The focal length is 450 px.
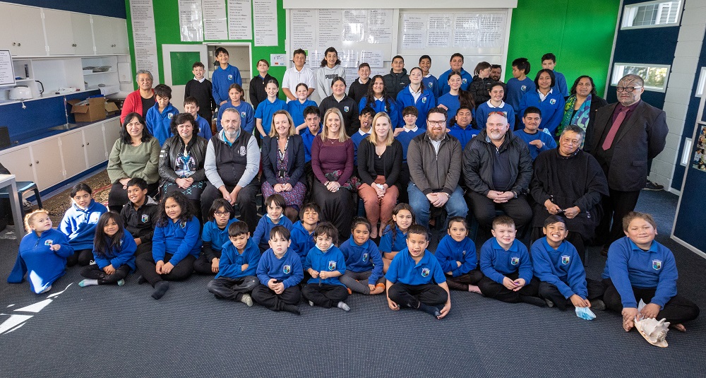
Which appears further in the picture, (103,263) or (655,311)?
(103,263)

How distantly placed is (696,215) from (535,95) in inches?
73.9

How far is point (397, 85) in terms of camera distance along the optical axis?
19.0ft

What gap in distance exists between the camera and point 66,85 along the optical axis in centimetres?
621

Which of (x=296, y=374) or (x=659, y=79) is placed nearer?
(x=296, y=374)

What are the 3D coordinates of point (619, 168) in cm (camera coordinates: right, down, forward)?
(231, -18, 387)

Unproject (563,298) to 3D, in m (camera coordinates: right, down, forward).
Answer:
(1.46, 0.76, 3.10)

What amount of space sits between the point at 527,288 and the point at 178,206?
2679 millimetres

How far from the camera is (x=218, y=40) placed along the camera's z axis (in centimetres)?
736

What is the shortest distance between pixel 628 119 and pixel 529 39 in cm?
347

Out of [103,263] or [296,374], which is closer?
[296,374]

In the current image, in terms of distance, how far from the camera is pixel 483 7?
665cm

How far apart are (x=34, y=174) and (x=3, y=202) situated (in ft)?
2.48

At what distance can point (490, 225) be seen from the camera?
387 cm

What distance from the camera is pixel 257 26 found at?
7.20m

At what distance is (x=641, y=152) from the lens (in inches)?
151

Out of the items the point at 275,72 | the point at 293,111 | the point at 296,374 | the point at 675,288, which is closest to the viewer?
the point at 296,374

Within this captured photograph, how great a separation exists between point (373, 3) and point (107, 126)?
4386 mm

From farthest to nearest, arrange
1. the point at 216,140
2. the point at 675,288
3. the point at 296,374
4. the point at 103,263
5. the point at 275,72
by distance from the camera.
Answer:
the point at 275,72 → the point at 216,140 → the point at 103,263 → the point at 675,288 → the point at 296,374

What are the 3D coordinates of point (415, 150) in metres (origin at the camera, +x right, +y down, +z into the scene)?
(0.58, -0.36, 4.13)

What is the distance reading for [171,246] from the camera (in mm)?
3514

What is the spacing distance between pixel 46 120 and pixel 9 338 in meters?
4.11

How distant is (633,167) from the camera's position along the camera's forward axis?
3.84 meters
